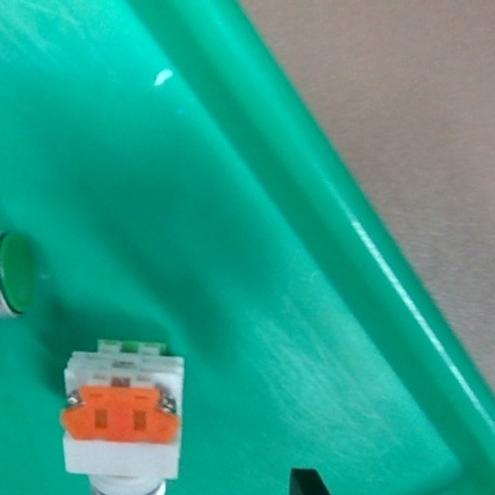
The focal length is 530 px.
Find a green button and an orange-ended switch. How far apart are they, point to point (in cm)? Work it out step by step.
Green button: at (16, 275), depth ≈ 15.7 cm
Orange-ended switch: at (121, 414), depth ≈ 16.1 cm
Offset across the image ≈ 5.2 cm
Depth offset = 16.1 - 15.7 = 0.4 cm
Total distance = sqrt(offset across the image^2 + depth offset^2) = sqrt(5.2^2 + 0.4^2) = 5.2 cm
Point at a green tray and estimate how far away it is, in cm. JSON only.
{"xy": [109, 115], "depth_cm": 15.1}
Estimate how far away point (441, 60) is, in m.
0.141
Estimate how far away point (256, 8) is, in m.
0.138
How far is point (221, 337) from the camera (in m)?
0.181
